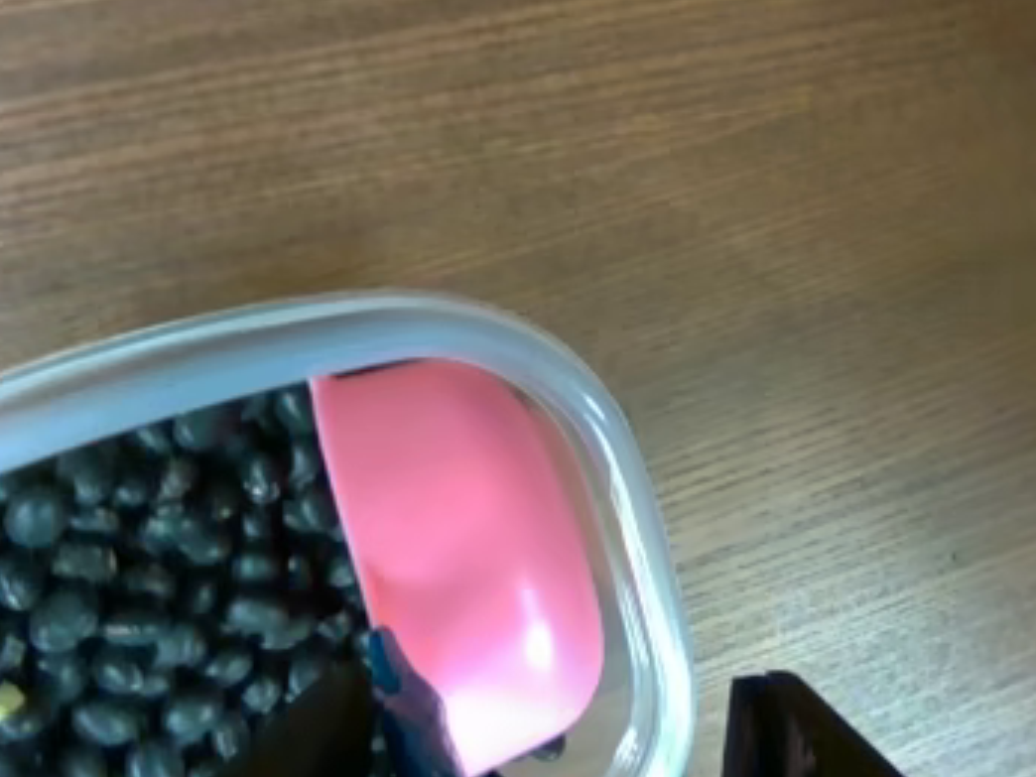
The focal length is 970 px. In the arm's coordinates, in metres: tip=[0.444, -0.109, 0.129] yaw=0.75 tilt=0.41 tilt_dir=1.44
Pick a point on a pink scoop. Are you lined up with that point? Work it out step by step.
Pink scoop: at (459, 513)
Spot straight below the gripper: (435, 509)
Error right in the image: about 0.004 m
Error up in the image: about -0.001 m
Image right, in the arm's axes = (cos(yaw), sin(yaw)) = (cos(0.75), sin(0.75)) = (0.732, 0.682)
Image up, in the arm's axes = (-sin(yaw), cos(yaw)) = (-0.682, 0.732)
Move = error right * image right + error up * image up = 0.004 * (0.732, 0.682) + (-0.001) * (-0.682, 0.732) = (0.004, 0.002) m
Target = tip + move = (0.444, -0.109) + (0.004, 0.002) = (0.448, -0.107) m
Length of the move = sqrt(0.004^2 + 0.002^2) = 0.004 m
Lined up (within 0.02 m)? 0.004 < 0.02, so yes
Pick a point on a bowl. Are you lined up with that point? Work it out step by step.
Bowl: at (120, 382)
Spot straight below the gripper: (435, 509)
Error right in the image: about -0.046 m
Error up in the image: about 0.024 m
Image right, in the arm's axes = (cos(yaw), sin(yaw)) = (cos(0.75), sin(0.75)) = (0.732, 0.682)
Image up, in the arm's axes = (-sin(yaw), cos(yaw)) = (-0.682, 0.732)
Move = error right * image right + error up * image up = -0.046 * (0.732, 0.682) + 0.024 * (-0.682, 0.732) = (-0.050, -0.014) m
Target = tip + move = (0.444, -0.109) + (-0.050, -0.014) = (0.394, -0.123) m
Length of the move = sqrt((-0.050)^2 + (-0.014)^2) = 0.052 m
Lined up (within 0.02 m)? 0.052 >= 0.02, so no
